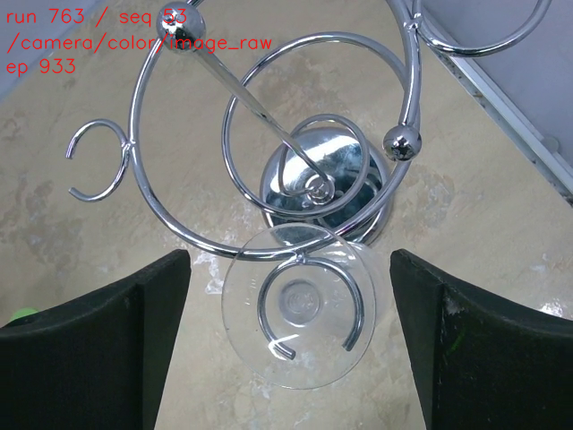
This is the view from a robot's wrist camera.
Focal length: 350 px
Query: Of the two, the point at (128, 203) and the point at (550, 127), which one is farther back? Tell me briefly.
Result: Farther: the point at (128, 203)
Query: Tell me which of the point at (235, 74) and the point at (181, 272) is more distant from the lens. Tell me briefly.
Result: the point at (235, 74)
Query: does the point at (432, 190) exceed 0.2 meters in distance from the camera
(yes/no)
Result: yes
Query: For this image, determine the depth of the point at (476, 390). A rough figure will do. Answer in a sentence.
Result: I'd say 0.08 meters.
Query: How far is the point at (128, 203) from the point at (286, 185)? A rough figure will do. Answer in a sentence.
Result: My estimate is 0.23 meters.
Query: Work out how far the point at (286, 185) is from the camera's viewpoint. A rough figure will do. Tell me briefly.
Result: About 0.39 meters from the camera.
